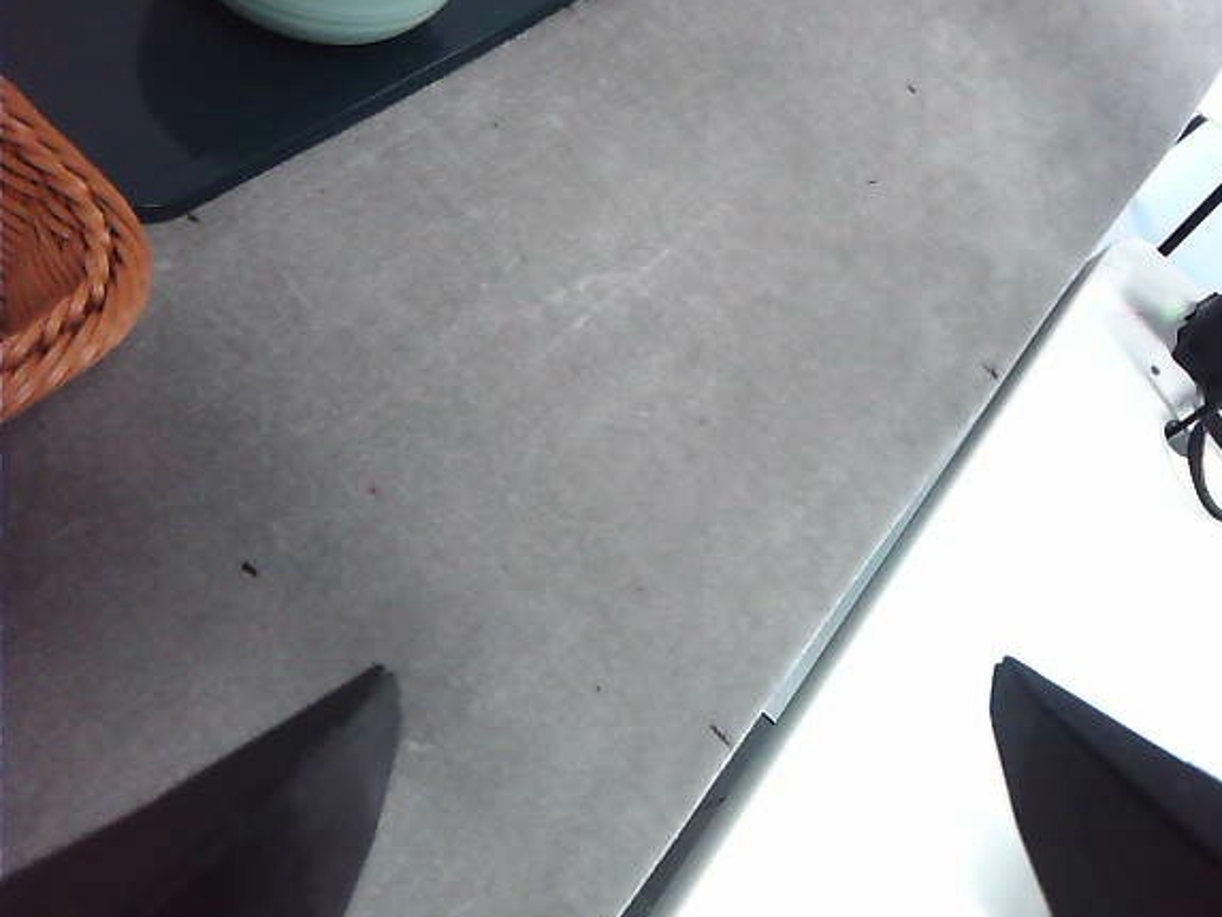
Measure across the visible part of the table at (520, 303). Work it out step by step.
Physical size ~ 25.5 cm
Edge pixels: (309, 152), (867, 552)
Apparent size = sqrt((867 - 309)**2 + (552 - 152)**2) = 687 px
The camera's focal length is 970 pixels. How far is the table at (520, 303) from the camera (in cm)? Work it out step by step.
Distance = focal length * physical size / apparent size = 970 * 25.5 / 687 = 36.0 cm
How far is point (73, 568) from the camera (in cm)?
27.1
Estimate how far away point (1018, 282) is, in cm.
47.8
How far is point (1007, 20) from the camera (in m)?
0.559
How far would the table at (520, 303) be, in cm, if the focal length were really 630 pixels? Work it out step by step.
Distance = focal length * physical size / apparent size = 630 * 25.5 / 687 = 23.4 cm
